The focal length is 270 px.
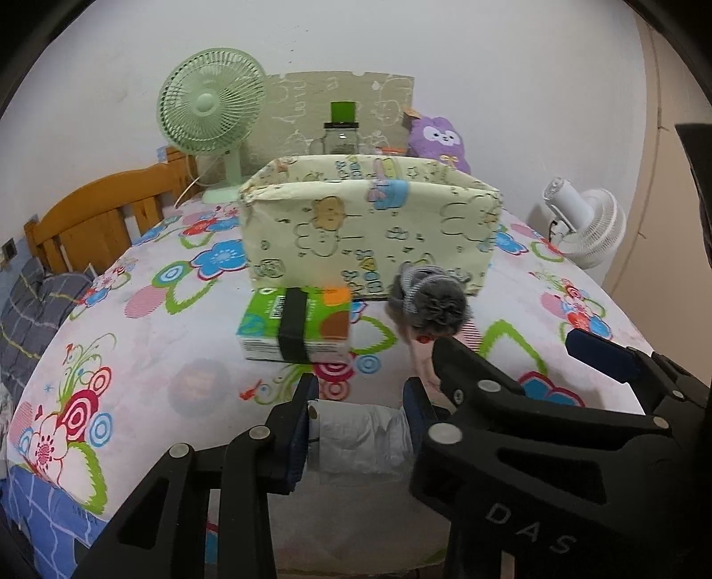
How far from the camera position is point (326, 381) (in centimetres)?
16.4

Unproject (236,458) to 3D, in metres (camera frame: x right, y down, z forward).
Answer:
(-0.033, 0.039, 0.061)

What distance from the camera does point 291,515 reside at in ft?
0.33

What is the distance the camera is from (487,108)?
533 mm

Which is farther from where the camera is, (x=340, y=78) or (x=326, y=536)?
(x=340, y=78)

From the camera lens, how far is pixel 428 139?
0.51 metres

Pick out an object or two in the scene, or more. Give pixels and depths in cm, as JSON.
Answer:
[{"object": "flowered counter", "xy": [147, 356], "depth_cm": 16.7}, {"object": "rolled white cloth", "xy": [356, 439], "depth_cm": 9.0}]

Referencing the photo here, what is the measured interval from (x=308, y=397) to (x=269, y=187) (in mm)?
128

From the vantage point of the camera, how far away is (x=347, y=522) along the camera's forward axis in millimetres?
99

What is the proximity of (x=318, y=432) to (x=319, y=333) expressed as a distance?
8.2 centimetres

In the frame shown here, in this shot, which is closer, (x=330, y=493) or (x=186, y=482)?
(x=186, y=482)

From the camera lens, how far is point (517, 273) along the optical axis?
276 mm

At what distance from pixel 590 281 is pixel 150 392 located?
0.50 meters

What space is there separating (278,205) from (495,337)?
0.605 feet

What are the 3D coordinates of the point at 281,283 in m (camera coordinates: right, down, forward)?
(-0.058, -0.020, 0.198)

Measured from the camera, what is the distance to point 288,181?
11.08 inches

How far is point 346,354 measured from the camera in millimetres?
168

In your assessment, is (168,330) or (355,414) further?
(168,330)
